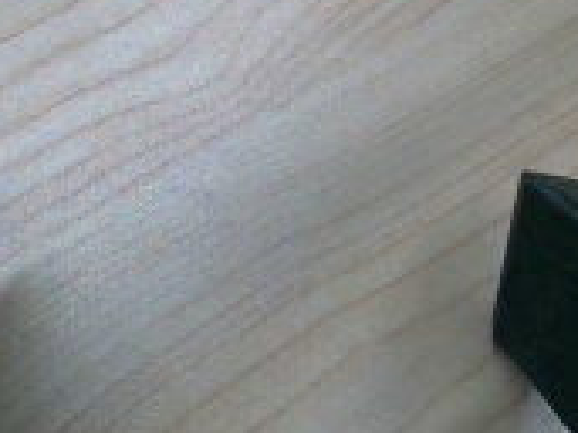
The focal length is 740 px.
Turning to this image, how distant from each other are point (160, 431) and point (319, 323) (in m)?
0.027

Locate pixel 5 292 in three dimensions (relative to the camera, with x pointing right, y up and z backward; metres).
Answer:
(-0.040, -0.011, -0.100)

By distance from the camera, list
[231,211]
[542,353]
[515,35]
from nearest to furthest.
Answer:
1. [542,353]
2. [231,211]
3. [515,35]

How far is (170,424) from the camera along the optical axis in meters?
0.095

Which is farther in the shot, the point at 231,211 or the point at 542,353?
the point at 231,211

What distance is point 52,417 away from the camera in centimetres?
9.3

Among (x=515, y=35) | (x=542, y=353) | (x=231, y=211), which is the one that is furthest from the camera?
(x=515, y=35)

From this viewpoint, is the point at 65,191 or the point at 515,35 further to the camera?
the point at 515,35

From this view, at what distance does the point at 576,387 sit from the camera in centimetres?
8.2

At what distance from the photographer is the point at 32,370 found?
0.095m

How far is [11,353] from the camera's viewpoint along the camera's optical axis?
0.096m

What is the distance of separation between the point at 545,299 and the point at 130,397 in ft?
0.174

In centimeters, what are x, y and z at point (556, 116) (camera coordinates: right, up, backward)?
(4.3, 1.6, -12.6)

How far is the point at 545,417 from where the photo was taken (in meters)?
0.103

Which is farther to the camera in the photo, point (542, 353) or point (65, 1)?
point (65, 1)

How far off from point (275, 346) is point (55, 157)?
4.4cm

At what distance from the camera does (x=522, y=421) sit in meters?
0.102

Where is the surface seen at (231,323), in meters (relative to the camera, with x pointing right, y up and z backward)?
(-0.008, -0.015, -0.102)

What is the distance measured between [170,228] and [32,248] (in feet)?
0.067

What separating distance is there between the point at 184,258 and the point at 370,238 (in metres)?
0.028

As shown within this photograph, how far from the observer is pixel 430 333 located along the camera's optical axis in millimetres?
106

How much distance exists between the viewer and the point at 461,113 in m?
0.124
